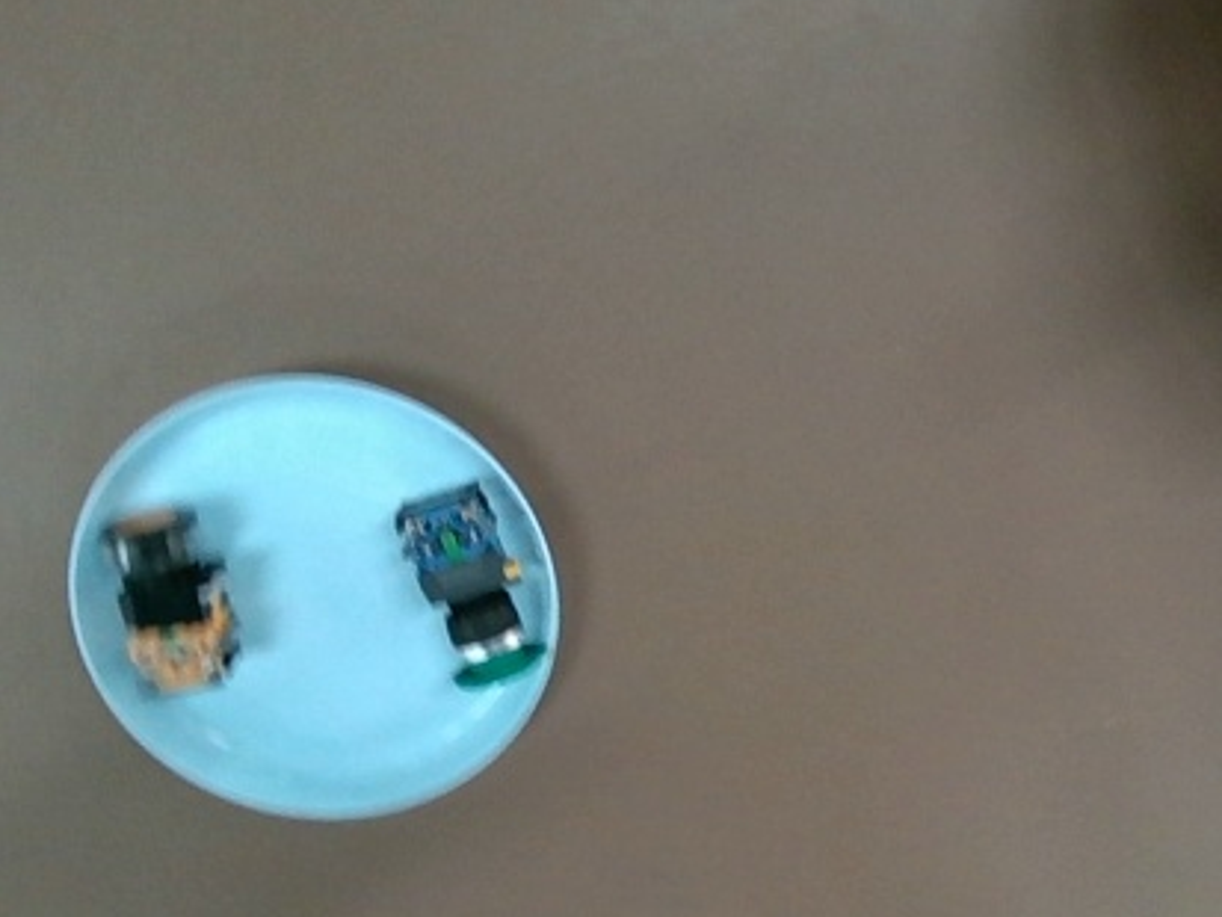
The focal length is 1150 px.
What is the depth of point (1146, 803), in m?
0.578
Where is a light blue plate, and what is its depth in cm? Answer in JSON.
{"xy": [335, 717], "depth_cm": 48.3}
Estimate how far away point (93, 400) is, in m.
0.427
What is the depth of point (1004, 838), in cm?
56.9
